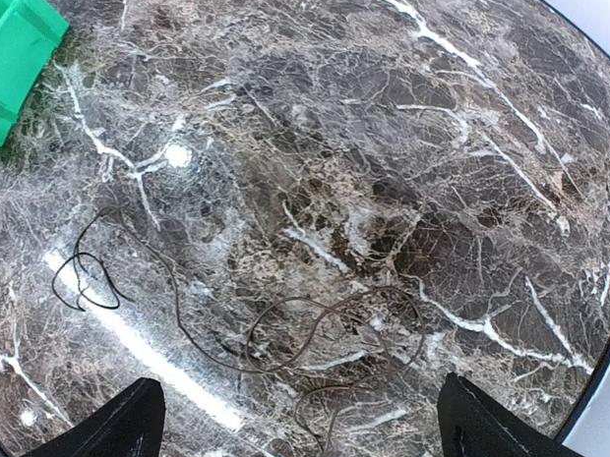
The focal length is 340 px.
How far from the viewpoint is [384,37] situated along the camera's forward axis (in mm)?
231

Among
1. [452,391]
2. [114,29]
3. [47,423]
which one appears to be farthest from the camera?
[114,29]

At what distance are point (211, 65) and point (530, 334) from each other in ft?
1.034

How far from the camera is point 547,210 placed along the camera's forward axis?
8.30 inches

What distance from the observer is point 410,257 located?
212mm

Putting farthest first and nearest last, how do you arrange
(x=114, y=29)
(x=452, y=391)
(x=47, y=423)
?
(x=114, y=29) > (x=47, y=423) > (x=452, y=391)

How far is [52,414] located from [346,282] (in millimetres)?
278

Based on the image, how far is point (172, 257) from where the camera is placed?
0.218m

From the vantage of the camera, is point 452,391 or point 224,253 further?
point 224,253

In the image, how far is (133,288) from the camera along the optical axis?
0.710ft

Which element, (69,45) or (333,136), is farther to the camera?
(69,45)

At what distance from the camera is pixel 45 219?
8.90 inches

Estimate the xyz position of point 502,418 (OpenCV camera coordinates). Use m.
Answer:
(0.049, 0.046, 0.064)

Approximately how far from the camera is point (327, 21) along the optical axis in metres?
0.235

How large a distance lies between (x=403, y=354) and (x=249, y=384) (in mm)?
104

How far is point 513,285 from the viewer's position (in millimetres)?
206

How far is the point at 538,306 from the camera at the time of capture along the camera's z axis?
7.99 inches

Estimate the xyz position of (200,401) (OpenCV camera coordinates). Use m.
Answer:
(-0.072, 0.120, 0.205)

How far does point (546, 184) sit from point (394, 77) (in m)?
0.144

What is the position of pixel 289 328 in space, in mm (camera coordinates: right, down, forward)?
(-10, 64, 209)

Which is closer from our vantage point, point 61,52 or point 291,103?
point 291,103

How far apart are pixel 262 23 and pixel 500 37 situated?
0.206 m

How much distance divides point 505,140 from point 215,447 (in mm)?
310
